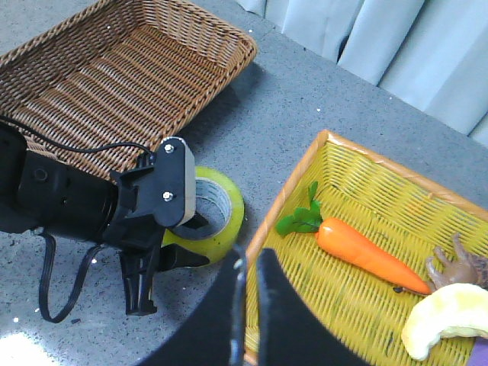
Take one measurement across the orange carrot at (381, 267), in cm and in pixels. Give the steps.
Actual size ≈ 13.7 cm
Edge pixels: (319, 227), (423, 294)
Size in pixels = √((423 - 319)² + (294 - 227)²) = 124 px
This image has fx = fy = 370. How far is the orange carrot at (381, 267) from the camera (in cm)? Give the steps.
Depth = focal length × actual size / size in pixels = 370 × 13.7 / 124 = 40.9 cm
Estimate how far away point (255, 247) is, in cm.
38.3
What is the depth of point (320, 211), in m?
0.479
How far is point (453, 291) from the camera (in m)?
0.401
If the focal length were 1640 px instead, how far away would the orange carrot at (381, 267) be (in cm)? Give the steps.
Depth = focal length × actual size / size in pixels = 1640 × 13.7 / 124 = 181.2 cm
